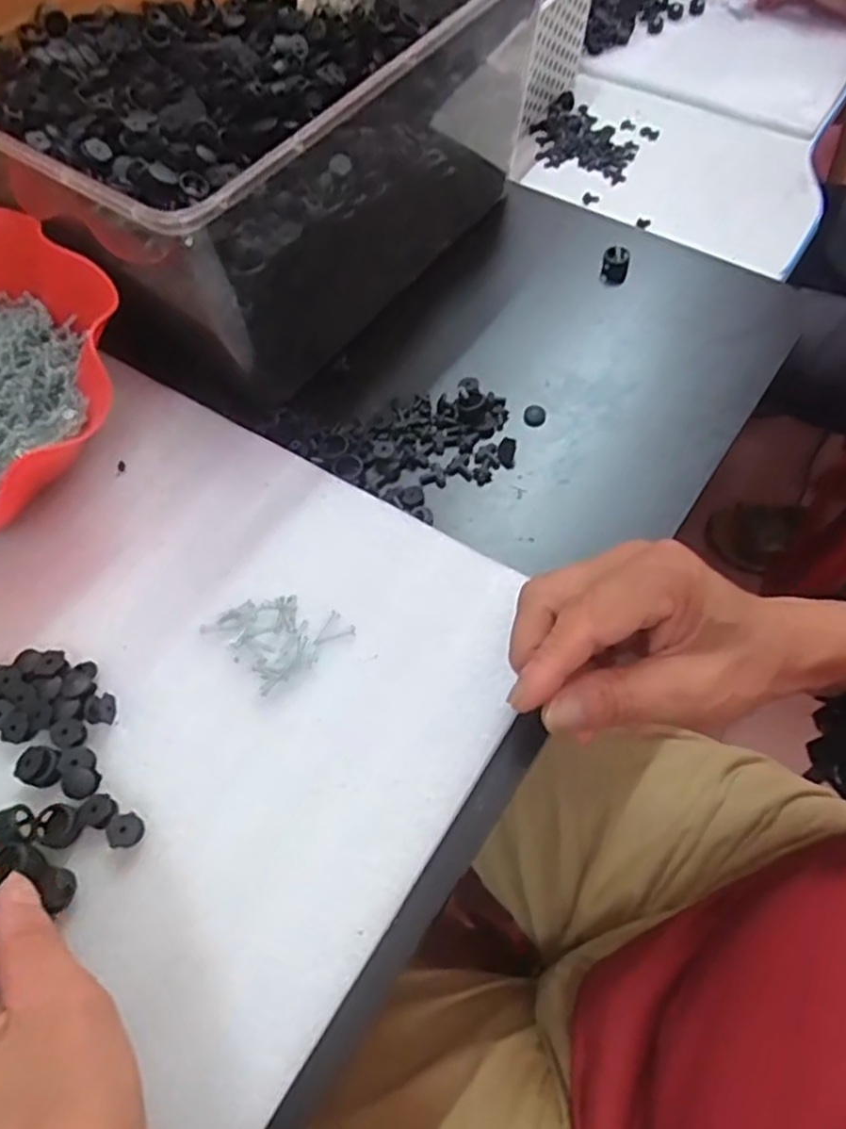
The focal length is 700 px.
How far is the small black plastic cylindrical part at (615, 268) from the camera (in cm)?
45.6
